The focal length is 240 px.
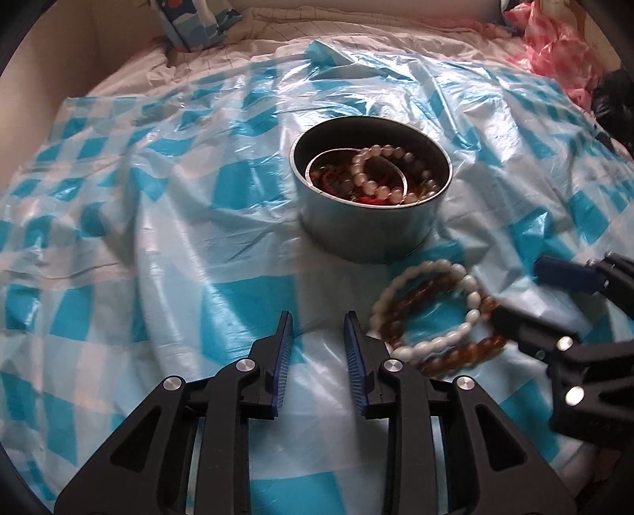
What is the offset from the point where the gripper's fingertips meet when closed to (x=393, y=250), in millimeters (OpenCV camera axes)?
(45, -39, 4)

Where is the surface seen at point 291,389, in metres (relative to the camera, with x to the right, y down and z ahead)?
(-0.011, 0.058, 0.097)

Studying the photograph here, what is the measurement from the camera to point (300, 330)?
121mm

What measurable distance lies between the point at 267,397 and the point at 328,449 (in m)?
0.040

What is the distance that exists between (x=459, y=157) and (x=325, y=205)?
0.134m

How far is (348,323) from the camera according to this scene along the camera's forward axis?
0.354 ft

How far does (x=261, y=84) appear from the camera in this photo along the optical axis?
330 mm

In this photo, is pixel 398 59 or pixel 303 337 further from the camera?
pixel 398 59

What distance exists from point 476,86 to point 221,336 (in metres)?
0.463

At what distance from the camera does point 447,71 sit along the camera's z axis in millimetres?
326

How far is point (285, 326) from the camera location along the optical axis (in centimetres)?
10.7

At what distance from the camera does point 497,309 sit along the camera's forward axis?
0.097 metres

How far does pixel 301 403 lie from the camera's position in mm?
91

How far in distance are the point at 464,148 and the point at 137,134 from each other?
474mm

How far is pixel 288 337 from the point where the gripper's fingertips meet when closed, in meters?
0.025

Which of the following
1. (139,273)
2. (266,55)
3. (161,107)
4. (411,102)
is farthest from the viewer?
(266,55)

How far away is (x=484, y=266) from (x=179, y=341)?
0.582 feet

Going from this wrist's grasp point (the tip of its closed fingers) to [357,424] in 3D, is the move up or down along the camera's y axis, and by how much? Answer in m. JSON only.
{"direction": "down", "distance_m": 0.035}

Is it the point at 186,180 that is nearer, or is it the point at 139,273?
the point at 139,273

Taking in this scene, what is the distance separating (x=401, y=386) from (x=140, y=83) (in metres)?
0.736

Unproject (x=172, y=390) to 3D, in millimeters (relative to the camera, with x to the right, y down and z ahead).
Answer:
(-46, 43, 61)

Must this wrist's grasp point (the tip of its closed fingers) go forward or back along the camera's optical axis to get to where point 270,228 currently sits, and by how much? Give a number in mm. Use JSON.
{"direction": "forward", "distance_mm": 24}

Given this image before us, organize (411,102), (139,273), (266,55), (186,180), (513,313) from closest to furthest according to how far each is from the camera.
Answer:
(513,313) → (139,273) → (186,180) → (411,102) → (266,55)

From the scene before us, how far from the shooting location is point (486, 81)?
0.301 meters

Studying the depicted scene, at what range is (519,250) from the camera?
0.440ft

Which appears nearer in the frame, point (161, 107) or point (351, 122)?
point (351, 122)

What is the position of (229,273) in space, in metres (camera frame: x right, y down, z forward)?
(-0.051, 0.010, 0.140)
